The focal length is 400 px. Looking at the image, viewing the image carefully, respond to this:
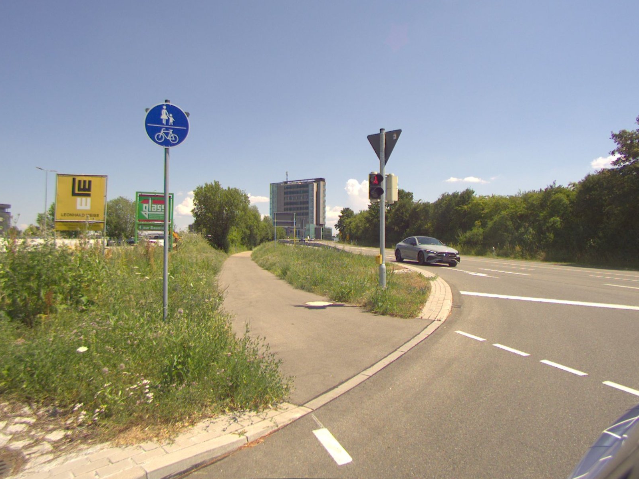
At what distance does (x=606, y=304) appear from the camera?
27.9 ft

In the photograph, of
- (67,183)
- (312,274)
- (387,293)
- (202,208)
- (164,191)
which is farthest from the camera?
(202,208)

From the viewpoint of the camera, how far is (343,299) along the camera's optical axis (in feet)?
31.4

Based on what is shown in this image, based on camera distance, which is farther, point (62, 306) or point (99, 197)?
point (99, 197)

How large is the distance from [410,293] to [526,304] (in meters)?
2.32

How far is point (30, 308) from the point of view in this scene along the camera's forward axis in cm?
506

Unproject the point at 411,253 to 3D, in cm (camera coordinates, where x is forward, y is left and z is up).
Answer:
(2108, -481, -71)

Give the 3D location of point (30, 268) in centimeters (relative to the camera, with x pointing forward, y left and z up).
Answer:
(505, 382, -37)

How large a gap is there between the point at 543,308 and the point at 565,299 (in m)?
1.49

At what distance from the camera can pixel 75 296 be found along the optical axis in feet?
19.0

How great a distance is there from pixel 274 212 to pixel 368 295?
101 feet

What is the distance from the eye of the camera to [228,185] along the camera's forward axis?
4406 cm

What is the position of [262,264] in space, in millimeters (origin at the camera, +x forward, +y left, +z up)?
(26339, 3797, -1634)

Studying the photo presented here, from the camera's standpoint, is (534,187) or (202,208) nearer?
(534,187)

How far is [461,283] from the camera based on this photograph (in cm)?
1154

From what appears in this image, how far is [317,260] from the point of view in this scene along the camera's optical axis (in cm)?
1560

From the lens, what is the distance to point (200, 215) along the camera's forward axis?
149 feet

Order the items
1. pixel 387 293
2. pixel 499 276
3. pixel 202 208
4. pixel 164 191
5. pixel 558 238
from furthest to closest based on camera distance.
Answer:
pixel 202 208, pixel 558 238, pixel 164 191, pixel 499 276, pixel 387 293

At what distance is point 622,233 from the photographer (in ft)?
102

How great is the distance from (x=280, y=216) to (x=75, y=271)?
1306 inches

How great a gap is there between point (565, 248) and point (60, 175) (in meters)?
38.0

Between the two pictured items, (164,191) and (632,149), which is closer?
(164,191)

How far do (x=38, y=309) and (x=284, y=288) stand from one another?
7.77m
